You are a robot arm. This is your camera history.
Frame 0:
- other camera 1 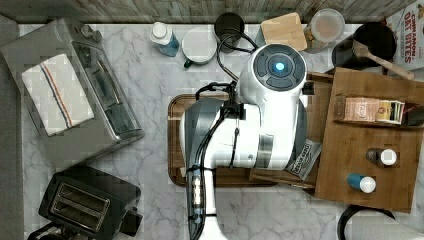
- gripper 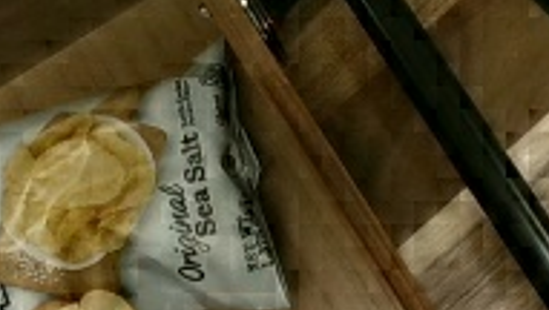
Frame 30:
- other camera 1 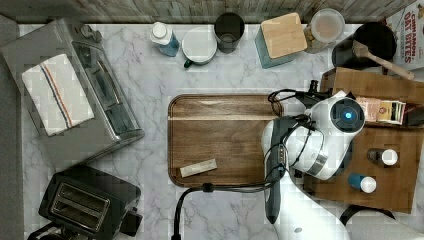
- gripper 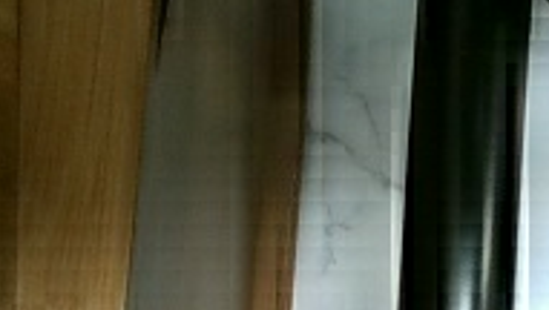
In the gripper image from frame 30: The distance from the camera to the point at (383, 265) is 22.1 centimetres.
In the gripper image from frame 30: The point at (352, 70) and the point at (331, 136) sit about 1.8 centimetres from each other.
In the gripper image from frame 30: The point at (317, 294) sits 22.3 centimetres from the camera.
